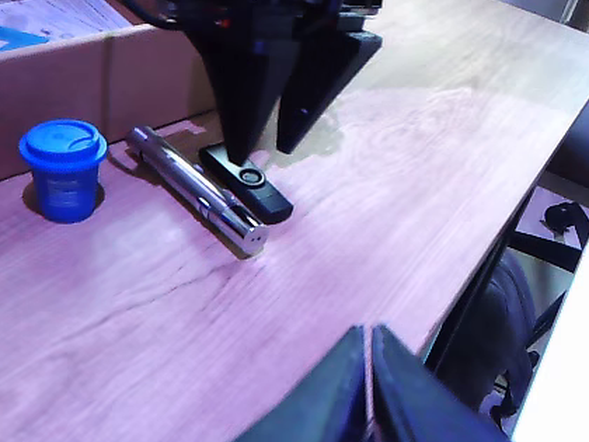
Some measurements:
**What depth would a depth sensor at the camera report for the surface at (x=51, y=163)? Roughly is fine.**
The surface at (x=51, y=163) sits 12 inches from the camera.

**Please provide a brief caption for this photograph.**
Robotic gripper above small tabletop items

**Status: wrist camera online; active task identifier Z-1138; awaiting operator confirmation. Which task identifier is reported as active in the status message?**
Z-1138

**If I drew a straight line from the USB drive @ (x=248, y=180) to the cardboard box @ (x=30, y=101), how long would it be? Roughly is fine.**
The distance separating the USB drive @ (x=248, y=180) and the cardboard box @ (x=30, y=101) is roughly 5 inches.

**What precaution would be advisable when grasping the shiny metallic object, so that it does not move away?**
Grip it firmly across its width

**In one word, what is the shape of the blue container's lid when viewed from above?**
Round

